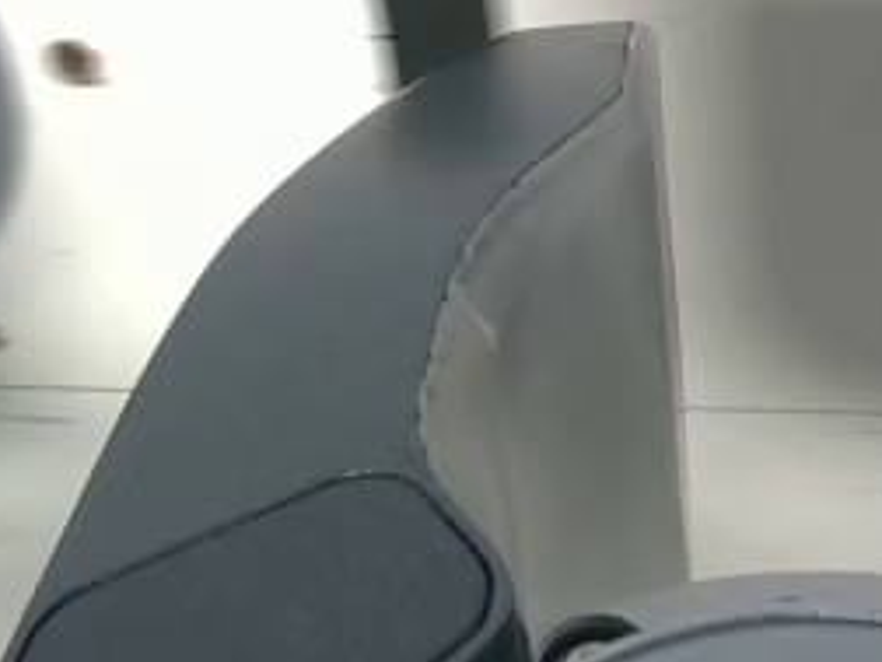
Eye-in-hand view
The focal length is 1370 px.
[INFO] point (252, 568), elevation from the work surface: 14.2 cm
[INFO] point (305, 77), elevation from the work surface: 0.0 cm
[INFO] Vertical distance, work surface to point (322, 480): 13.6 cm
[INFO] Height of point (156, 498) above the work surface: 13.7 cm
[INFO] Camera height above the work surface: 18.7 cm
